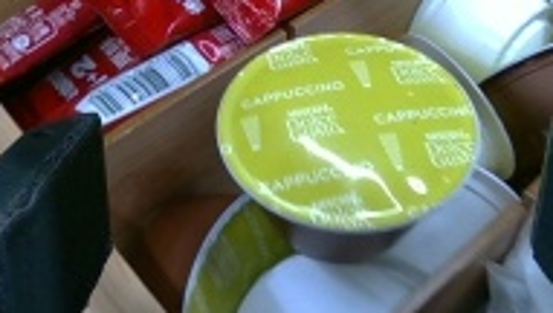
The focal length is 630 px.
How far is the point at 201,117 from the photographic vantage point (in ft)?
0.509

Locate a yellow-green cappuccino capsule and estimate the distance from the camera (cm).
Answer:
(345, 126), 12.7 cm

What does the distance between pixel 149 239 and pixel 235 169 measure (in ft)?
0.142

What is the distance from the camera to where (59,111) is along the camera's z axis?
7.15 inches

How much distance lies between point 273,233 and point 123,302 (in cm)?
4.6

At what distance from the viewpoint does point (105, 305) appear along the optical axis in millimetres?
118

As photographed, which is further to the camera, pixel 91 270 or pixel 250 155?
pixel 250 155

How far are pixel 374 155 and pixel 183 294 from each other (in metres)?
0.053

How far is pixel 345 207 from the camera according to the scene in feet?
0.380

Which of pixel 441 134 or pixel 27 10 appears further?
pixel 27 10

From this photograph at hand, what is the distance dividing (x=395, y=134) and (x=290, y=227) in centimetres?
3.0

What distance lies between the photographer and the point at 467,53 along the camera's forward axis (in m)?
0.191

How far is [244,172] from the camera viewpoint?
0.122 metres

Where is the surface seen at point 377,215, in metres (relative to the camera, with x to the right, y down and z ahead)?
(0.018, 0.011, 0.115)

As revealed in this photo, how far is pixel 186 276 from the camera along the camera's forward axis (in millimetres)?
142

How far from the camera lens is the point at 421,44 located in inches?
7.06

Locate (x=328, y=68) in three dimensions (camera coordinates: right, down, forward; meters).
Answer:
(0.011, -0.019, 0.137)

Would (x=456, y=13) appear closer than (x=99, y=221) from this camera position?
No
